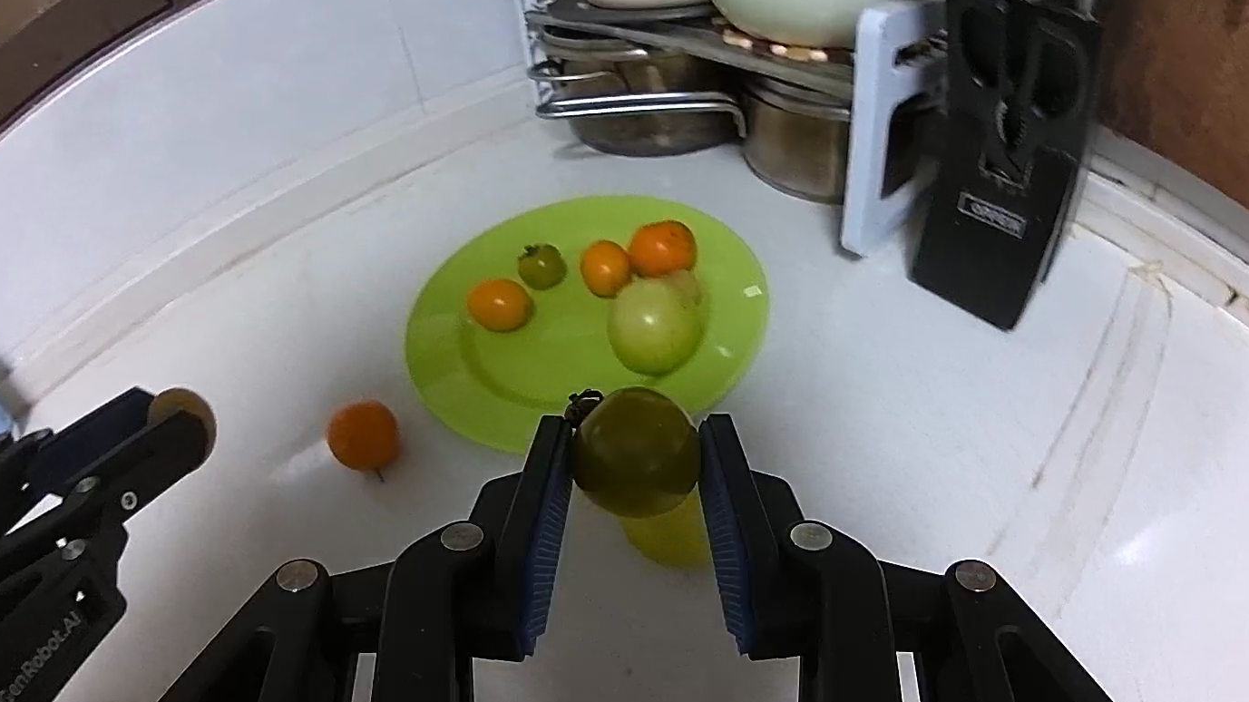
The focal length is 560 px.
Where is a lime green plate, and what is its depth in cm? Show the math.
Location: (488, 383)
Endpoints: (406, 358), (764, 276)
Span in the image = √((764 - 406)² + (358 - 276)²) = 367 px
Actual span ≈ 21.6 cm
Distance = focal length · actual span / span in the image = 560 · 21.6 / 367 = 33.0 cm
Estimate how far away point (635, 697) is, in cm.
17.3
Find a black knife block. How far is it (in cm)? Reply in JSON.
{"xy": [1007, 182], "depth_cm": 25.6}
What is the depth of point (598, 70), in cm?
44.6
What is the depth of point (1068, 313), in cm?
29.1
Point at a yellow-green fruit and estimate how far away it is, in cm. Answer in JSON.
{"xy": [634, 452], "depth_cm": 10.7}
